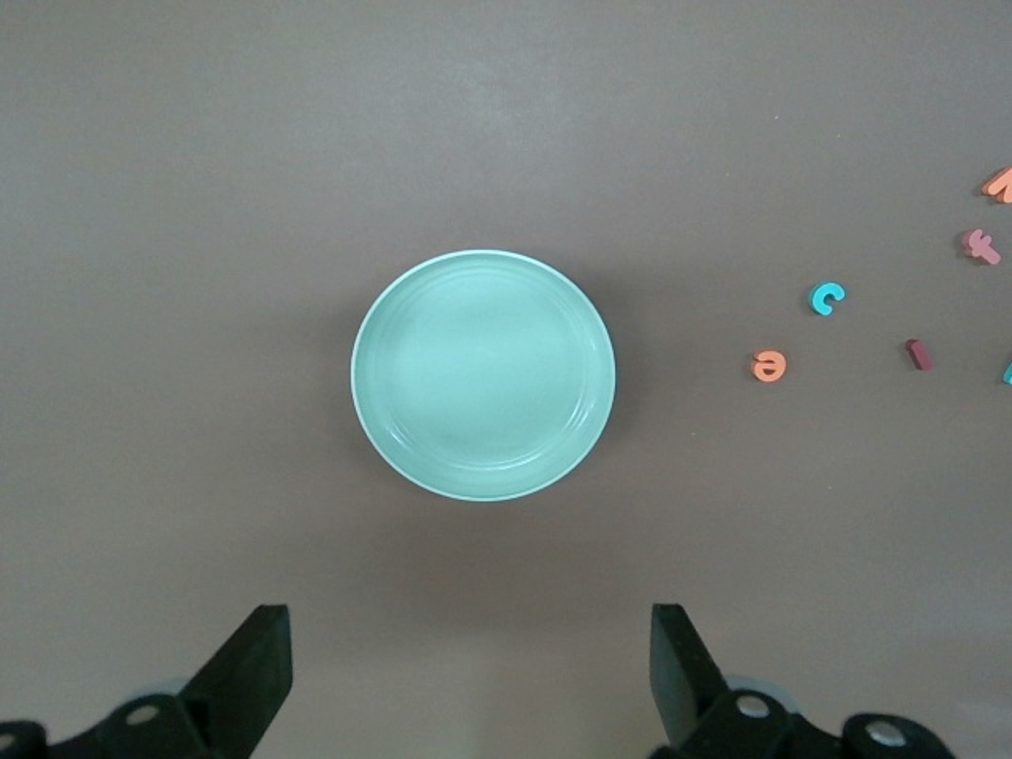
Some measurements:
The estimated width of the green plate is 20cm.
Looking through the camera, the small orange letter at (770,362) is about 48cm away.
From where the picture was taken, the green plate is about 48cm away.
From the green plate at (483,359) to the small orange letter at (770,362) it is 23cm.
